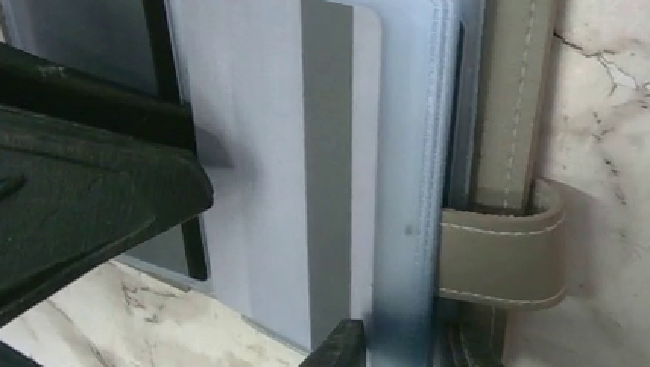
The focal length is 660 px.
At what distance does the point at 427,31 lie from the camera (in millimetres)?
117

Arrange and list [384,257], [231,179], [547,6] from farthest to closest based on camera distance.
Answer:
[231,179] → [384,257] → [547,6]

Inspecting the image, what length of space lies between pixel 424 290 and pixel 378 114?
0.124 ft

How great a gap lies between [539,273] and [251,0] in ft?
0.26

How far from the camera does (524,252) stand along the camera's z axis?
0.403ft

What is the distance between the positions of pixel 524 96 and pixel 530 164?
0.044ft

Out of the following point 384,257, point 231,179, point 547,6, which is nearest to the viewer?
point 547,6

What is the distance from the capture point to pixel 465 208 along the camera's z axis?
0.427ft

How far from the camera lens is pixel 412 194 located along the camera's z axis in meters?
0.13

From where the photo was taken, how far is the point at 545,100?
0.12 m

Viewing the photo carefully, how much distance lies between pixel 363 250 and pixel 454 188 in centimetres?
2.6

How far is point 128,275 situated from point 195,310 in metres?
0.03

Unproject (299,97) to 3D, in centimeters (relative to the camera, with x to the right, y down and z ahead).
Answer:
(-0.4, -1.7, 14.0)

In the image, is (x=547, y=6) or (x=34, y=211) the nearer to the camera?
(x=547, y=6)

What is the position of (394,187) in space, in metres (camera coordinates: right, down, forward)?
(0.014, 0.001, 0.132)

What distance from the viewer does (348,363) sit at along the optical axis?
11.6 centimetres

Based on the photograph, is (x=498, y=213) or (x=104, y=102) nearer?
(x=498, y=213)

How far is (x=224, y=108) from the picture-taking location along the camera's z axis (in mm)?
155

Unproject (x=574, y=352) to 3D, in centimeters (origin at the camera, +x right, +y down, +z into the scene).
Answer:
(5.6, 3.8, 13.8)

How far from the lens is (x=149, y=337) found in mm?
241

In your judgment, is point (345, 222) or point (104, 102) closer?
point (345, 222)

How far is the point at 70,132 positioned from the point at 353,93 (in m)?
0.06

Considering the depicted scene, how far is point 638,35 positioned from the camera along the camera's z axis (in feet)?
0.36
